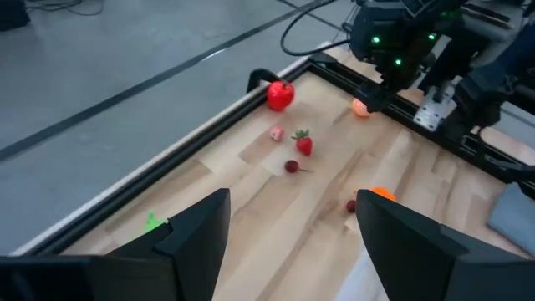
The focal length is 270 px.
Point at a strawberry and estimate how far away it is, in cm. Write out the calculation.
Position in the image: (303, 143)
Edges: (299, 129), (307, 156)
Size in the image = √((307 - 299)² + (156 - 129)²) = 28 px
Physical size ≈ 5.2 cm
Depth = focal length · physical size / size in the image = 270 · 5.2 / 28 = 50.1 cm
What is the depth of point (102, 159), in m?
1.37
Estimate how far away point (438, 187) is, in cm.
52.4
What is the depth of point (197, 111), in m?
1.70
